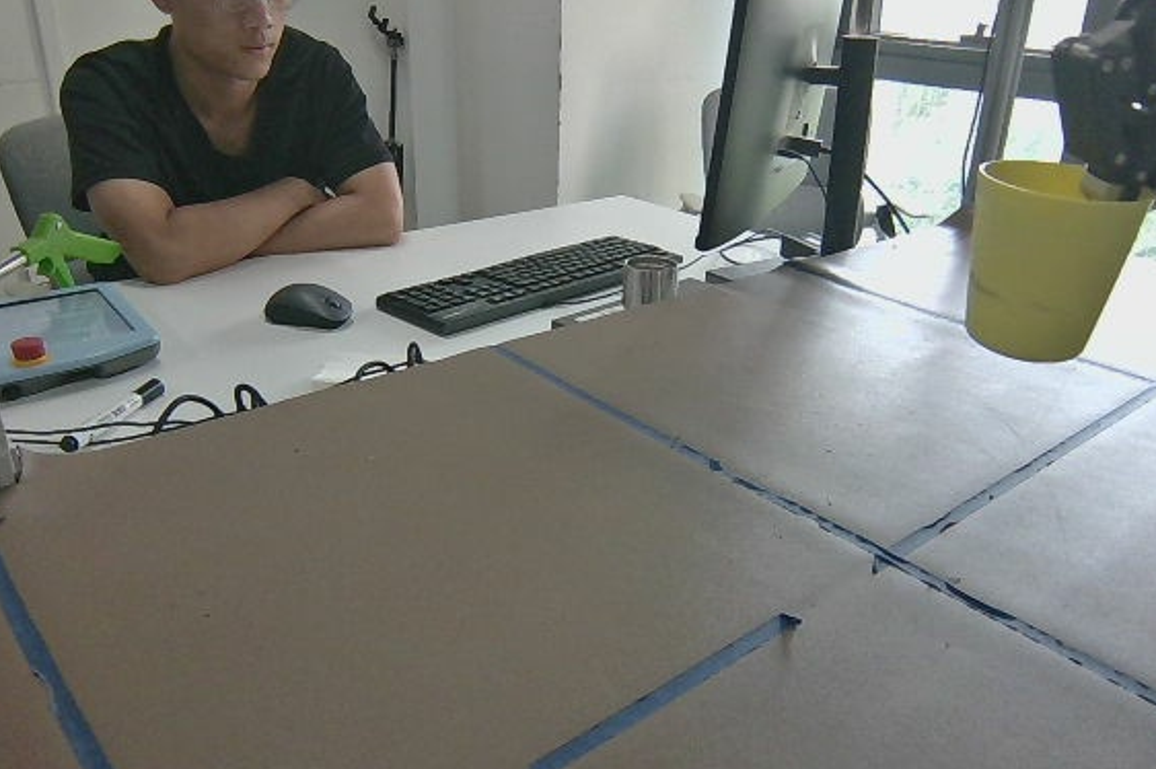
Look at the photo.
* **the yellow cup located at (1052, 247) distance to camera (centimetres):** 53
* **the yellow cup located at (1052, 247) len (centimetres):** 12
